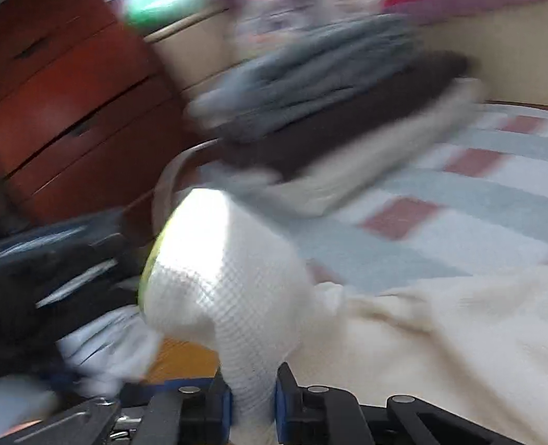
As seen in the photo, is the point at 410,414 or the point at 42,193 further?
the point at 42,193

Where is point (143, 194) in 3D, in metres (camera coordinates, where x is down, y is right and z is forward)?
(-0.059, -0.246, 0.714)

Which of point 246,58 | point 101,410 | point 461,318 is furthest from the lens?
point 246,58

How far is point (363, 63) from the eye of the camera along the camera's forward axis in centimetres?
43.6

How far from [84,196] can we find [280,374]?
669 mm

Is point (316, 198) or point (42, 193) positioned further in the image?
point (42, 193)

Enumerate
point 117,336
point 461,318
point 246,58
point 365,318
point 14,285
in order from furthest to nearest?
1. point 246,58
2. point 117,336
3. point 365,318
4. point 461,318
5. point 14,285

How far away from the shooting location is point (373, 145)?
457mm

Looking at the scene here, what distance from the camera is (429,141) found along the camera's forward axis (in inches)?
19.64

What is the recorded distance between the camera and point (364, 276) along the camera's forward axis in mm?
337

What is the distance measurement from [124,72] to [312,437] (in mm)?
710

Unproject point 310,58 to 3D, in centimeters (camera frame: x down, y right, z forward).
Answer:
(-18.8, 4.3, 41.6)

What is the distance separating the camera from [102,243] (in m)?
0.128

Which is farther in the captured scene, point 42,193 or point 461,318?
point 42,193

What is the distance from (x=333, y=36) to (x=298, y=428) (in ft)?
1.432

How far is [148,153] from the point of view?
0.701 meters

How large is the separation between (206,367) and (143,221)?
46.1cm

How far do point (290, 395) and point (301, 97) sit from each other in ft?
1.238

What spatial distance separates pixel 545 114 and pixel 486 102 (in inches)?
5.07

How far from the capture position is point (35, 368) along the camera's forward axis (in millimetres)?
143

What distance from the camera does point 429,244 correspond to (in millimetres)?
332

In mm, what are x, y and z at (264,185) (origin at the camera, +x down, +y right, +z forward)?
(-53, -13, 548)

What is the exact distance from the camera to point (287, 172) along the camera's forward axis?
42.2 cm
